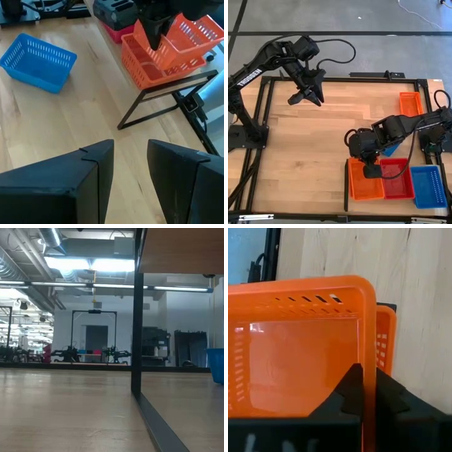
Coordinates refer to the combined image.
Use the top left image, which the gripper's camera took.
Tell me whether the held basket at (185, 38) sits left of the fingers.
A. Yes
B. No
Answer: B
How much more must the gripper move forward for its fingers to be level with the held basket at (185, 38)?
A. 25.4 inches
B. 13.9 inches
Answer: B
